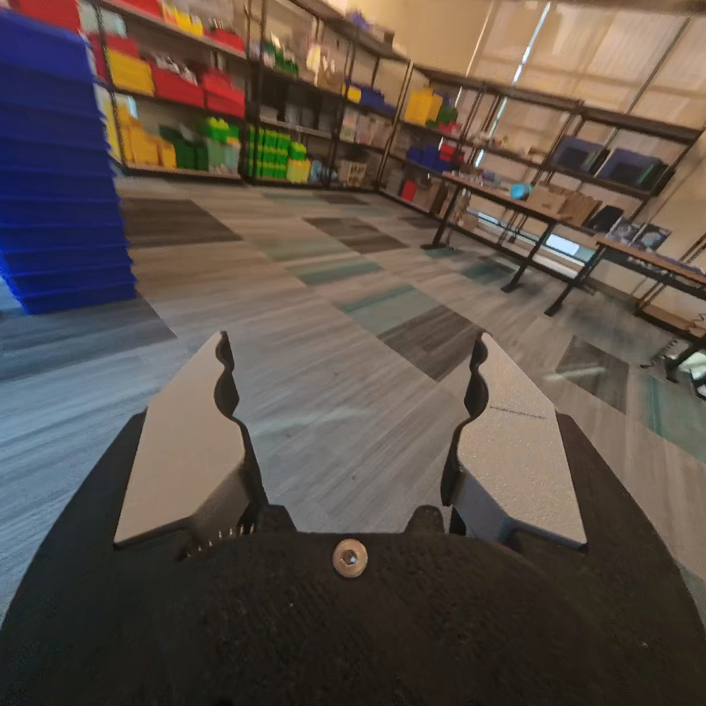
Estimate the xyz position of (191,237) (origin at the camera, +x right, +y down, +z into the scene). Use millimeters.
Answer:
(-1168, -834, 2135)

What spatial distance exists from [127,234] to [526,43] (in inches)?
220.60

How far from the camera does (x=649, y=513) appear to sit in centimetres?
127.9

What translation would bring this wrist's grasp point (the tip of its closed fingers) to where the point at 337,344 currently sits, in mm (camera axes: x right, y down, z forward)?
(-85, -33, 1456)

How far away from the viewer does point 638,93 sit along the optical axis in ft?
11.758

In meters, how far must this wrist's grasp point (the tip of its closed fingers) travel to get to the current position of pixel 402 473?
1.077

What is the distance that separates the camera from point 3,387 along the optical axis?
3.170 feet

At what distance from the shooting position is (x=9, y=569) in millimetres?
659

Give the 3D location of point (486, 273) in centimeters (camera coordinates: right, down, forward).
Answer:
(151.9, -90.3, 337.6)

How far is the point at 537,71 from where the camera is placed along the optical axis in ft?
13.448

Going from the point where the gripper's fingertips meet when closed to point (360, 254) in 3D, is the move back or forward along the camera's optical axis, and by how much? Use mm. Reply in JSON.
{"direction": "forward", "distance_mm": 2636}

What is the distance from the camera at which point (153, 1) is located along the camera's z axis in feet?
7.469

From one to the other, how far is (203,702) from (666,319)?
5.274 metres

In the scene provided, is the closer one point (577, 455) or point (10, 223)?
point (577, 455)

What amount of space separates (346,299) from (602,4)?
5008 millimetres

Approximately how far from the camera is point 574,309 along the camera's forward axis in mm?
3248

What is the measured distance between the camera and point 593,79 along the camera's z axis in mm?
3785

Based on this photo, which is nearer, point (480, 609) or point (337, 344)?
point (480, 609)

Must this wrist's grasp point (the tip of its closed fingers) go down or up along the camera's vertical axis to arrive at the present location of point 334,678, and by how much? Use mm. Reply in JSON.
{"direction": "down", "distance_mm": 56}

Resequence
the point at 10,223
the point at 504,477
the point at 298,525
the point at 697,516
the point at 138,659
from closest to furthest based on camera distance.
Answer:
1. the point at 138,659
2. the point at 504,477
3. the point at 298,525
4. the point at 10,223
5. the point at 697,516

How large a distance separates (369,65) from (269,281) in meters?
4.680

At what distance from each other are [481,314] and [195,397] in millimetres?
2623

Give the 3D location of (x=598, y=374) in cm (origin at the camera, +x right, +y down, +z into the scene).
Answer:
(181.0, 15.6, 218.1)

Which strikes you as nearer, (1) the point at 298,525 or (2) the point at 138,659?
(2) the point at 138,659

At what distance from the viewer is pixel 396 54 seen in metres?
4.048

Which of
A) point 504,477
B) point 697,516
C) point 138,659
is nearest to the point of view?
point 138,659

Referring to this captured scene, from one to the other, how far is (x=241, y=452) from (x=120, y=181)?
361.5cm
